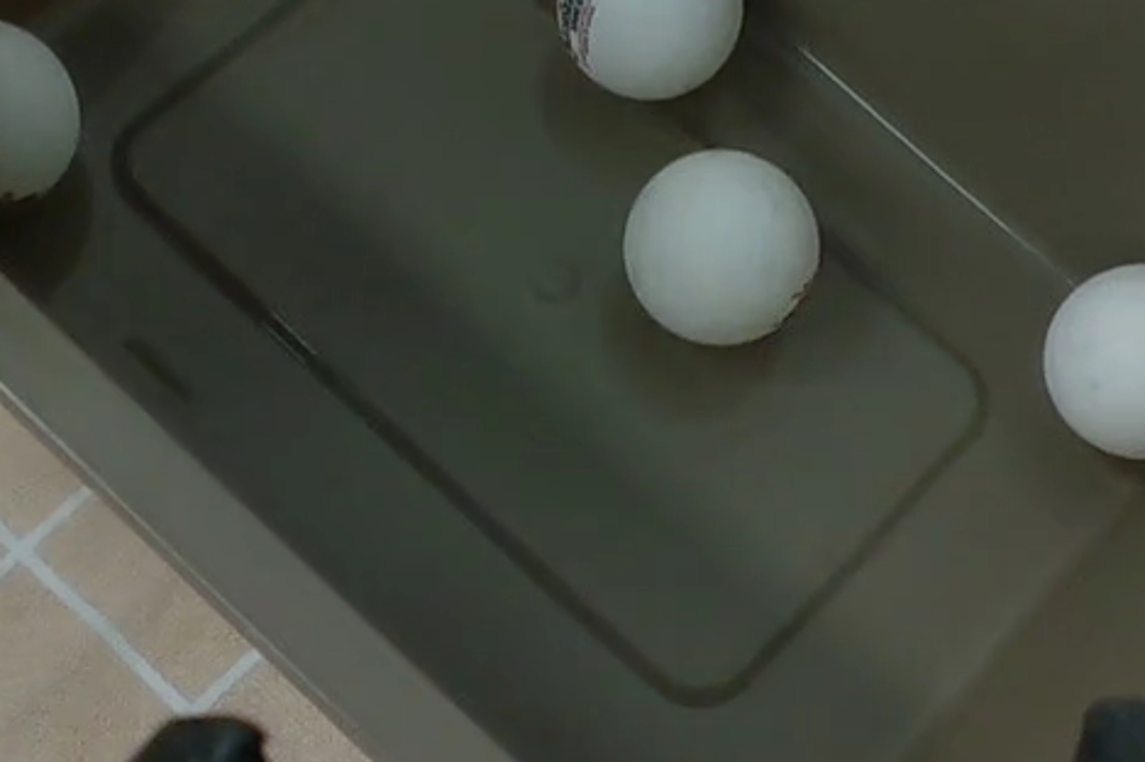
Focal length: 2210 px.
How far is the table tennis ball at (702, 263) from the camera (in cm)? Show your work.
Actual size ≈ 3.9 cm
Edge pixels: (650, 316), (787, 179)
Size in pixels = sqrt((787 - 650)^2 + (316 - 179)^2) = 194 px
Distance = focal length * actual size / size in pixels = 2210 * 3.9 / 194 = 44.4 cm
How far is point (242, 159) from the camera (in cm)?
47.3
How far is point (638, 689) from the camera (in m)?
0.43
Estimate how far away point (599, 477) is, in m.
0.45
